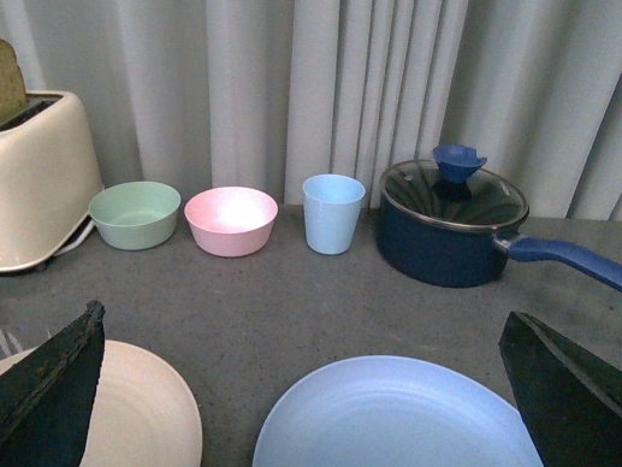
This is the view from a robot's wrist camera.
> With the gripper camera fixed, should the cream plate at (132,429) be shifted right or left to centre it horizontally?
right
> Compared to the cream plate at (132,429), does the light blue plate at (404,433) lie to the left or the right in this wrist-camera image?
right
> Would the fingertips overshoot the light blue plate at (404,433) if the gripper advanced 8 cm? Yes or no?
no
